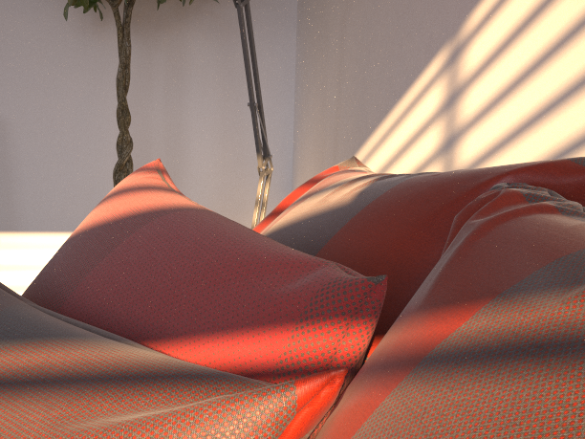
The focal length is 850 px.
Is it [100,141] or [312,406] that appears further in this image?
[100,141]

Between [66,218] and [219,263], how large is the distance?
216 centimetres

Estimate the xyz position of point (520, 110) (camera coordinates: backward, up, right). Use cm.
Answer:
(-114, 15, 31)

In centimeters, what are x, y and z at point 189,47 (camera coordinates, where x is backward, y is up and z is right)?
(-278, 57, -34)

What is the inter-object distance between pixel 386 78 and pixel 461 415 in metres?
1.41

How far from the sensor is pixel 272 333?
643mm

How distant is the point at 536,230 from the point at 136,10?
236 centimetres

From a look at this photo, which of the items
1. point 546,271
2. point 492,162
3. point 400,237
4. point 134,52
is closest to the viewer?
point 546,271

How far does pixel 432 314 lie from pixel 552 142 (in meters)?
0.58

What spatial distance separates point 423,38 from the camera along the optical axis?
5.03 ft

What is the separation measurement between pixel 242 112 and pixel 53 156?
2.10 ft

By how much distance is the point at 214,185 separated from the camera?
9.37ft

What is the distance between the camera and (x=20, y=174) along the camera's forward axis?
9.00 feet

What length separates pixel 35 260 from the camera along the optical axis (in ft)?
9.16

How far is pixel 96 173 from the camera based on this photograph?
2784 millimetres

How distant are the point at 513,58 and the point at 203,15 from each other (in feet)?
5.83

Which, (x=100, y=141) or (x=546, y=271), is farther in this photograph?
(x=100, y=141)

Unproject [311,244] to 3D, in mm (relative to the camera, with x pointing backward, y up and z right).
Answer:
(-930, -27, 20)

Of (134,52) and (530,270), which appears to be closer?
(530,270)

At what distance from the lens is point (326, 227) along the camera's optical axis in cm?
94

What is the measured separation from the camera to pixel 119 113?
2406mm

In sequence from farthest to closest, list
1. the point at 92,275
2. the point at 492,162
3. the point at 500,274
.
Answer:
the point at 492,162 > the point at 92,275 > the point at 500,274

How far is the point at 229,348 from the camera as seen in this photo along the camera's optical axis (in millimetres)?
673
